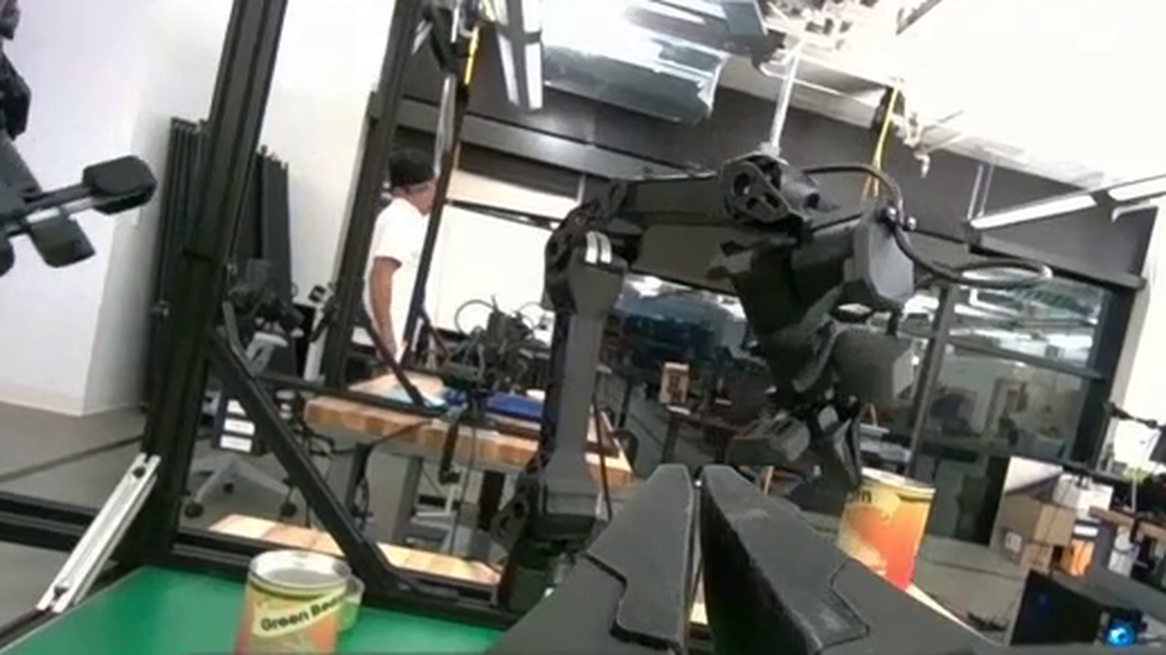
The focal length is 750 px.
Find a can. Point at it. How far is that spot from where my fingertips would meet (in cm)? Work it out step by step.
Where the fingertips would meet: at (718, 512), depth ~ 10.9 cm
Can: at (296, 590), depth ~ 47.9 cm
Forward = object depth - fingertip depth = 47.9 - 10.9 = 37.0 cm
Right of the fingertips ~ -23.7 cm
Down from the fingertips ~ 11.4 cm
Total distance = sqrt(forward**2 + right**2 + down**2) = sqrt(37.0**2 + (-23.7)**2 + 11.4**2) = 45.4 cm
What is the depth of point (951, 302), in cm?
164.8
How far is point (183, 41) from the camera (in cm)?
240.5
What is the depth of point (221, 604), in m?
0.643
